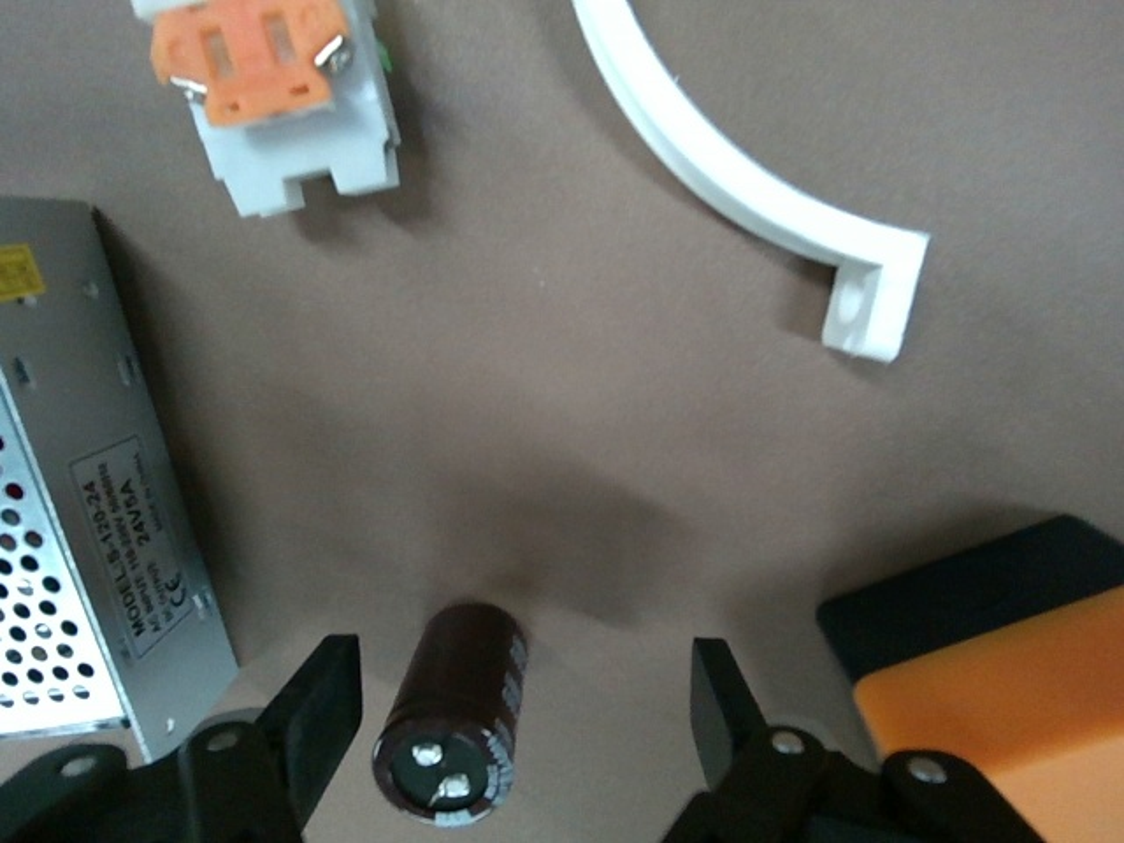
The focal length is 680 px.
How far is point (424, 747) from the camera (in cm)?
14.1
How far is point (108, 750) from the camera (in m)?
0.105
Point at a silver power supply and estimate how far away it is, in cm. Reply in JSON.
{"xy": [90, 475], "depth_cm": 14.5}
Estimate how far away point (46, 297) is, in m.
0.140
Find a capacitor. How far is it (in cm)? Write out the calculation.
Pixel: (452, 712)
Edge pixels: (401, 688), (516, 736)
Apparent size = √((516 − 401)² + (736 − 688)²) = 125 px
True size ≈ 2.8 cm
Distance = focal length × true size ÷ apparent size = 680 × 2.8 ÷ 125 = 15.2 cm
